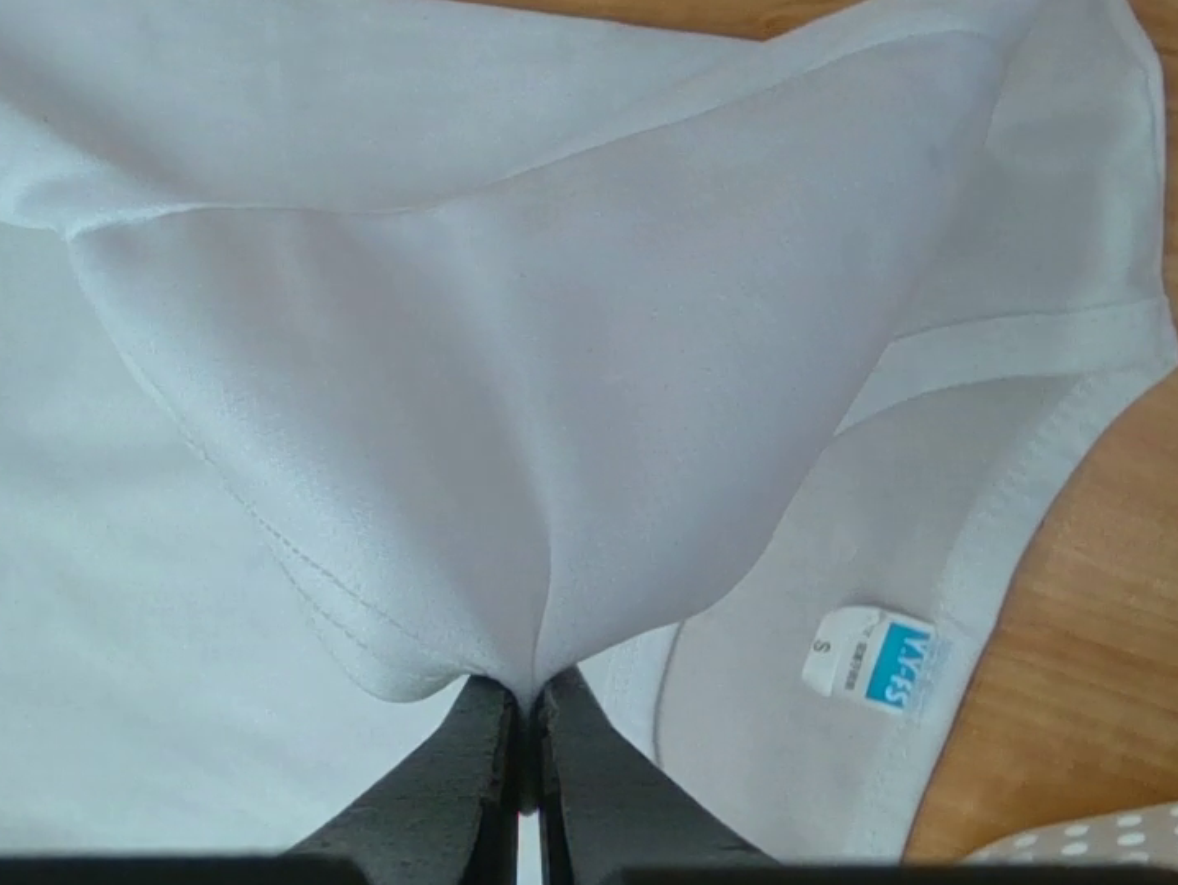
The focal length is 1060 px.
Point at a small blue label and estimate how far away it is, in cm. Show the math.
Position in the image: (899, 667)
Endpoints: (885, 703), (911, 625)
Apparent size = sqrt((911 - 885)**2 + (703 - 625)**2) = 82 px
Real size ~ 2.1 cm
Depth = focal length * real size / apparent size = 1060 * 2.1 / 82 = 27.1 cm
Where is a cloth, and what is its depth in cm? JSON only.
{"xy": [104, 432], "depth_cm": 32.2}
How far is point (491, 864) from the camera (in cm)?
7.1
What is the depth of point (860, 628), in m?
0.261
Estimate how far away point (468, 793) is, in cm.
8.8
